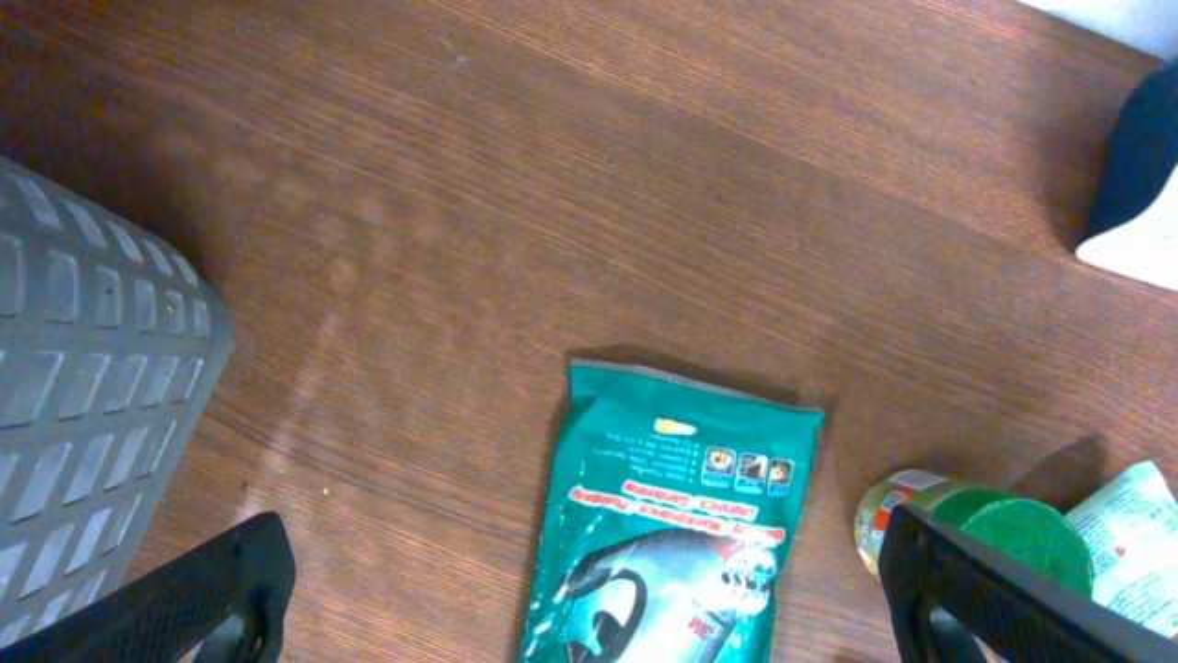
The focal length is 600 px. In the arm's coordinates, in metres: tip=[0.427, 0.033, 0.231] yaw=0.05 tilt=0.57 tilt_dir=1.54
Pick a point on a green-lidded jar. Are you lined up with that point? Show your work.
Green-lidded jar: pixel (1004, 518)
Going straight down, the gripper lands at: (567, 441)
Error right in the picture ≈ 0.189 m
Error up in the picture ≈ -0.028 m
Picture right, in the arm's axes = (cos(yaw), sin(yaw)) = (cos(0.05), sin(0.05)) = (0.999, 0.050)
Picture up, in the arm's axes = (-sin(yaw), cos(yaw)) = (-0.050, 0.999)
Move = error right · picture right + error up · picture up = 0.189 · (0.999, 0.050) + (-0.028) · (-0.050, 0.999) = (0.190, -0.019) m
New position = tip + move = (0.427, 0.033) + (0.190, -0.019) = (0.617, 0.014) m
Length of the move = √(0.190² + (-0.019)²) = 0.191 m
Lined up (within 0.02 m)? 0.191 ≥ 0.02, so no
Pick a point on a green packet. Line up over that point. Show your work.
Green packet: pixel (685, 453)
Going straight down, the gripper lands at: (567, 441)
Error right in the picture ≈ 0.062 m
Error up in the picture ≈ -0.006 m
Picture right, in the arm's axes = (cos(yaw), sin(yaw)) = (cos(0.05), sin(0.05)) = (0.999, 0.050)
Picture up, in the arm's axes = (-sin(yaw), cos(yaw)) = (-0.050, 0.999)
Move = error right · picture right + error up · picture up = 0.062 · (0.999, 0.050) + (-0.006) · (-0.050, 0.999) = (0.062, -0.003) m
New position = tip + move = (0.427, 0.033) + (0.062, -0.003) = (0.489, 0.030) m
Length of the move = √(0.062² + (-0.003)²) = 0.062 m
Lined up before the move (within 0.02 m)? 0.062 ≥ 0.02, so no
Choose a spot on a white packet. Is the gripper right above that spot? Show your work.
White packet: pixel (1127, 518)
Going straight down, the gripper lands at: (567, 441)
Error right in the picture ≈ 0.299 m
Error up in the picture ≈ -0.040 m
Picture right, in the arm's axes = (cos(yaw), sin(yaw)) = (cos(0.05), sin(0.05)) = (0.999, 0.050)
Picture up, in the arm's axes = (-sin(yaw), cos(yaw)) = (-0.050, 0.999)
Move = error right · picture right + error up · picture up = 0.299 · (0.999, 0.050) + (-0.040) · (-0.050, 0.999) = (0.301, -0.025) m
New position = tip + move = (0.427, 0.033) + (0.301, -0.025) = (0.728, 0.008) m
Length of the move = √(0.301² + (-0.025)²) = 0.302 m
Lined up (within 0.02 m)? 0.302 ≥ 0.02, so no
